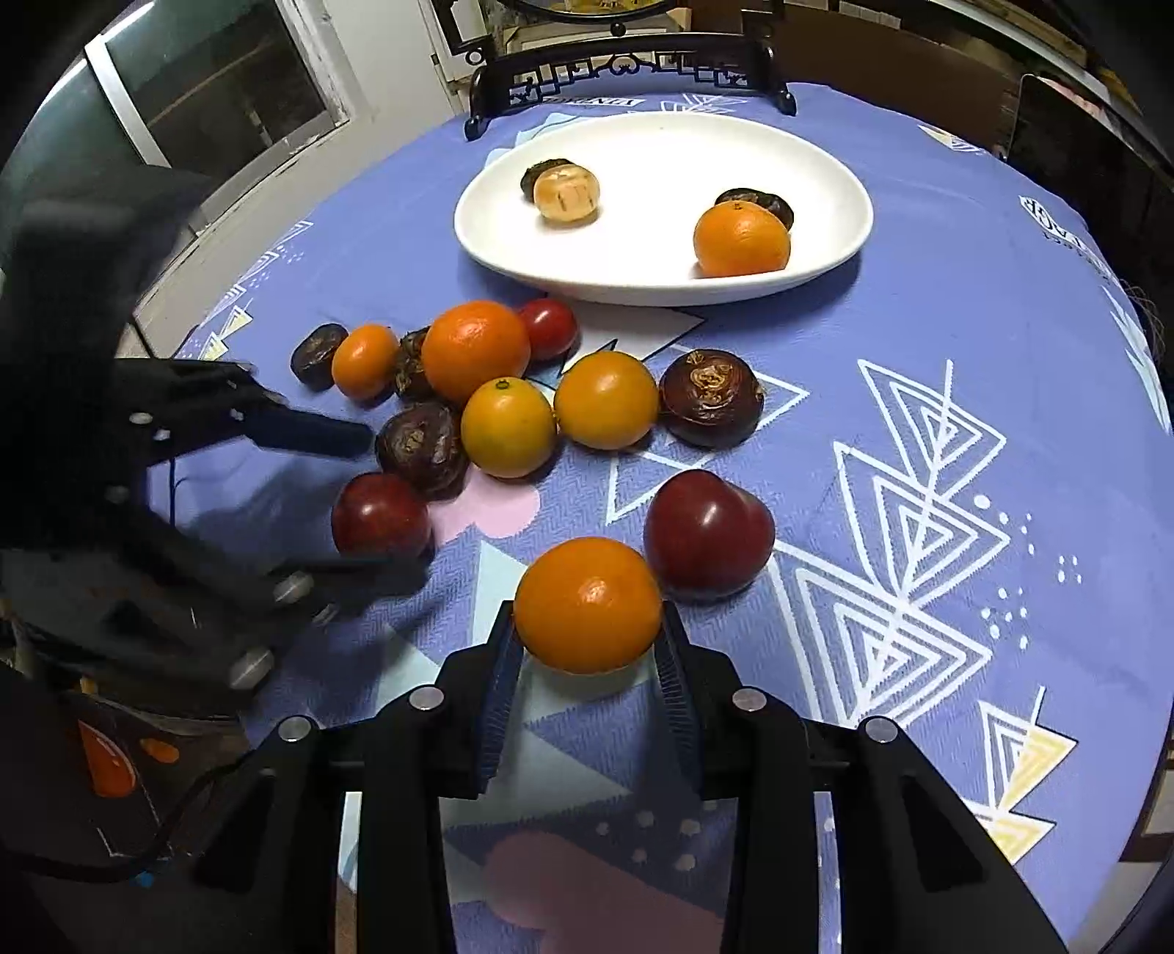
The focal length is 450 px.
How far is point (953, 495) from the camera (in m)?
0.141
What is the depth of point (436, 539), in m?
0.173
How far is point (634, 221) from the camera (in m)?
0.237
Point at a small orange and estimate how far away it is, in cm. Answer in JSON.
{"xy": [587, 602], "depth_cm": 10.0}
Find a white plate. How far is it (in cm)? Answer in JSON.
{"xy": [843, 243], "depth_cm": 17.6}
